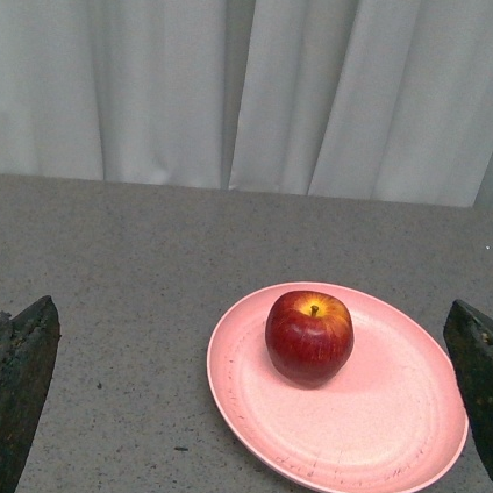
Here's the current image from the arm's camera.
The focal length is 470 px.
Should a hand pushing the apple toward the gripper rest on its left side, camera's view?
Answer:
no
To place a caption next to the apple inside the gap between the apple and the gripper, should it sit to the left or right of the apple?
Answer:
left
